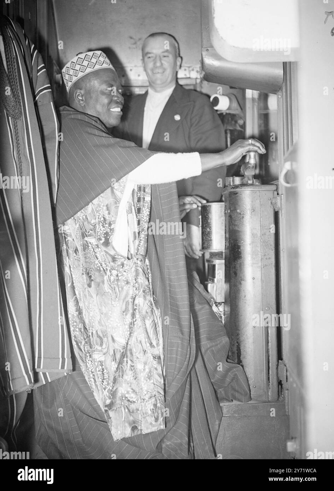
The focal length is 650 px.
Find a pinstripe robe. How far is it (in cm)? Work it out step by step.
Position in the image: (174, 304)
Endpoints: (98, 119), (159, 458)
Span in the image = sqrt((159 - 98)^2 + (458 - 119)^2) = 344 px
Real span: about 128.1 cm
Depth = focal length * real span / span in the image = 650 * 128.1 / 344 = 242.0 cm
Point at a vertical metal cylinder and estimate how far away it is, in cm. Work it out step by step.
Position in the image: (252, 284)
Endpoints: (246, 186), (258, 400)
Span in the image = sqrt((258 - 246)^2 + (400 - 186)^2) = 214 px
Real span: about 84.3 cm
Depth = focal length * real span / span in the image = 650 * 84.3 / 214 = 256.1 cm
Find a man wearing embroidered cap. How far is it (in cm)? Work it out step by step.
Position in the image: (123, 287)
Endpoints: (103, 54), (141, 457)
Span in the image = sqrt((141 - 103)^2 + (457 - 54)^2) = 405 px
Real span: about 151.3 cm
Depth = focal length * real span / span in the image = 650 * 151.3 / 405 = 242.8 cm
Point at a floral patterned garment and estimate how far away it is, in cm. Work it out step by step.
Position in the image: (115, 313)
Endpoints: (101, 195), (133, 434)
Span in the image = sqrt((133 - 101)^2 + (434 - 195)^2) = 241 px
Real span: about 90.5 cm
Depth = focal length * real span / span in the image = 650 * 90.5 / 241 = 244.1 cm
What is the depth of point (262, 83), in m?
2.44
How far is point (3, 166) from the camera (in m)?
2.17
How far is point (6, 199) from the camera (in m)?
2.17
